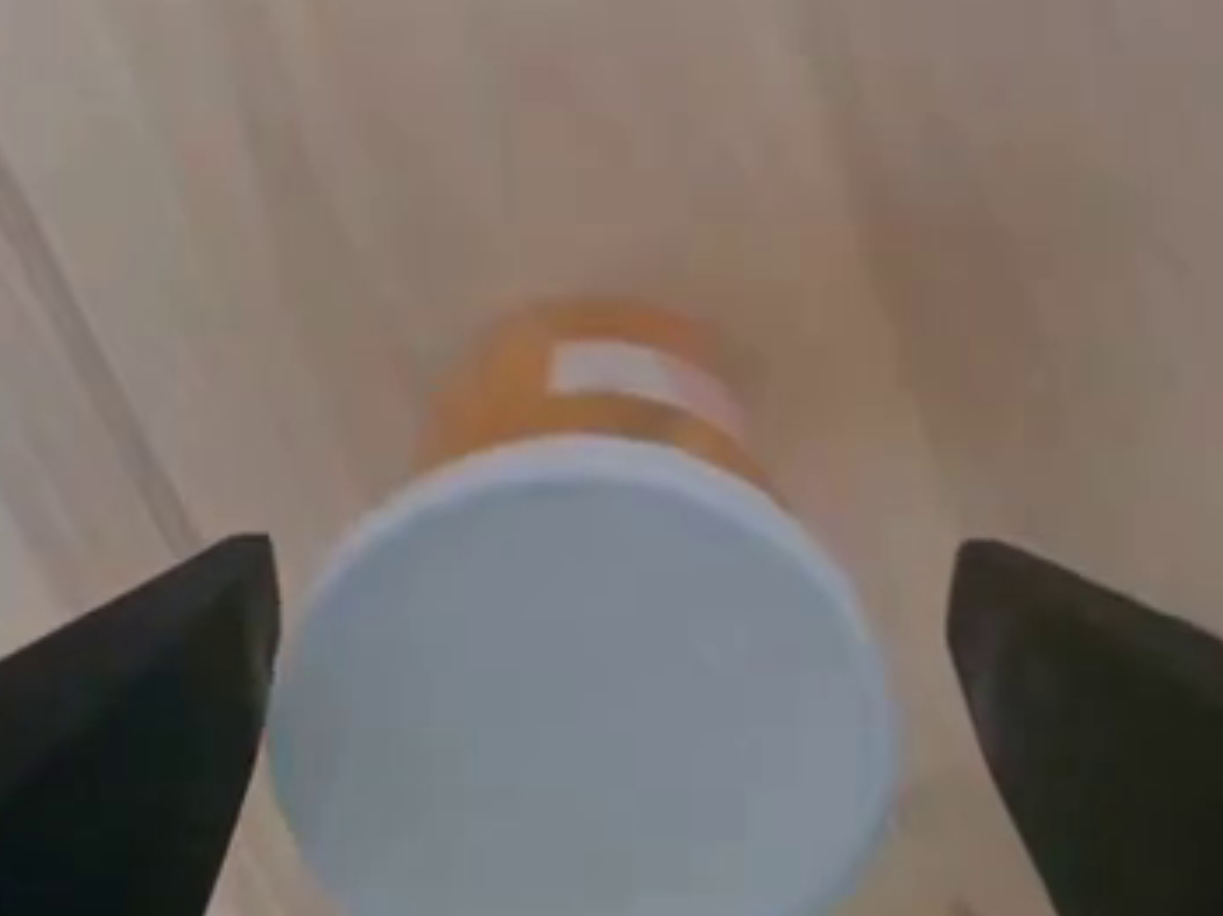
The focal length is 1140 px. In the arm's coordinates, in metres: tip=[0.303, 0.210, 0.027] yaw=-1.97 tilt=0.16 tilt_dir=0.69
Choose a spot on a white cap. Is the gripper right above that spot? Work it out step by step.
White cap: at (525, 585)
Spot straight below the gripper: (628, 598)
Gap right in the picture ~ -0.005 m
Gap up in the picture ~ 0.020 m
Picture right, in the arm's axes = (cos(yaw), sin(yaw)) = (cos(-1.97), sin(-1.97)) = (-0.389, -0.921)
Picture up, in the arm's axes = (-sin(yaw), cos(yaw)) = (0.921, -0.389)
Move = gap right * picture right + gap up * picture up = -0.005 * (-0.389, -0.921) + 0.020 * (0.921, -0.389) = (0.020, -0.003) m
Target = tip + move = (0.303, 0.210) + (0.020, -0.003) = (0.323, 0.207) m
Distance to move = sqrt(0.020**2 + (-0.003)**2) = 0.02022 m
Lined up (within 0.02 m)? 0.02022 >= 0.02, so no
